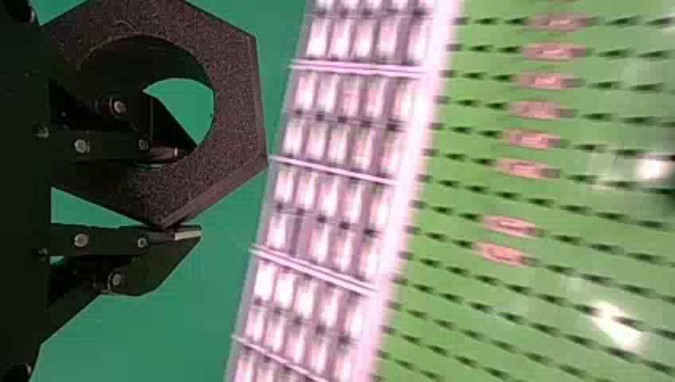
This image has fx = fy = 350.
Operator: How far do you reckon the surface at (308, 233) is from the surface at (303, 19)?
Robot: 36.2 centimeters
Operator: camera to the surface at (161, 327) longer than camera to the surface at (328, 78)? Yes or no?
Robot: No
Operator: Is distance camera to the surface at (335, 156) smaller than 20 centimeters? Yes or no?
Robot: No
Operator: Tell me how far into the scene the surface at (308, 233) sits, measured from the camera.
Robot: 56.3 centimeters
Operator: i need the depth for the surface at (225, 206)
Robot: 52.0 centimeters
